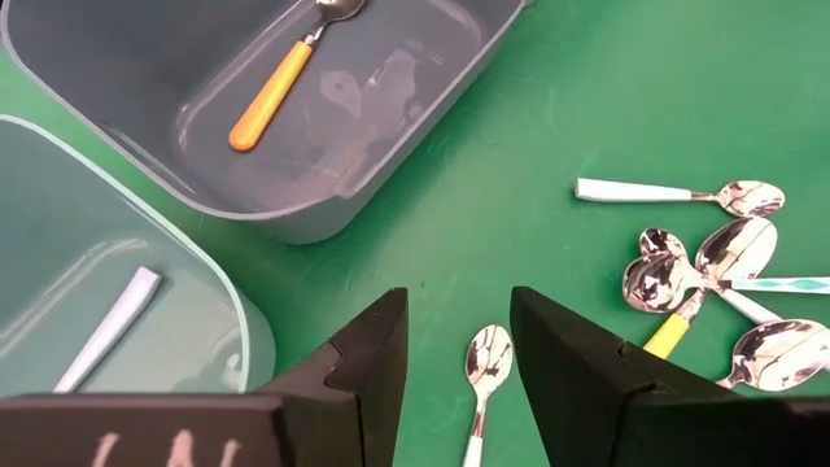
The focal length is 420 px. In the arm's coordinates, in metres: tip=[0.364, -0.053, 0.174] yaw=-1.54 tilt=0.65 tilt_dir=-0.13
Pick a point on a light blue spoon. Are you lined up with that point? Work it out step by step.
Light blue spoon: at (480, 378)
Going straight down, the gripper lands at: (402, 343)
Gap right in the picture ≈ 0.049 m
Gap up in the picture ≈ -0.022 m
Picture right, in the arm's axes = (cos(yaw), sin(yaw)) = (cos(-1.54), sin(-1.54)) = (0.031, -1.000)
Picture up, in the arm's axes = (-sin(yaw), cos(yaw)) = (1.000, 0.031)
Move = gap right * picture right + gap up * picture up = 0.049 * (0.031, -1.000) + (-0.022) * (1.000, 0.031) = (-0.020, -0.050) m
Goal = tip + move = (0.364, -0.053) + (-0.020, -0.050) = (0.344, -0.103) m
Distance to move = sqrt((-0.020)^2 + (-0.050)^2) = 0.054 m
Lined up (within 0.02 m)? 0.054 >= 0.02, so no
